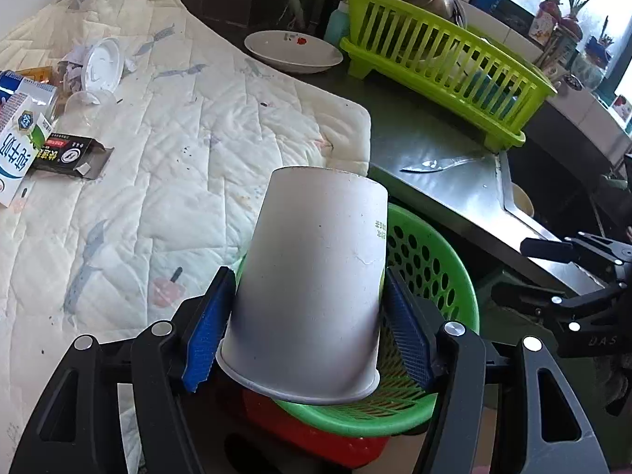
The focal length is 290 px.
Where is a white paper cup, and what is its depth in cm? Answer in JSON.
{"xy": [302, 333], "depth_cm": 8.9}
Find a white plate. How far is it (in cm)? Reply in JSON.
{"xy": [286, 50], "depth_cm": 51.0}
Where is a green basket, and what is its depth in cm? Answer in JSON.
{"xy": [433, 56], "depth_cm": 41.2}
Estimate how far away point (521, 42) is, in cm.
50.7
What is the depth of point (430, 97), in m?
0.474
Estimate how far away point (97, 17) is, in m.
0.291
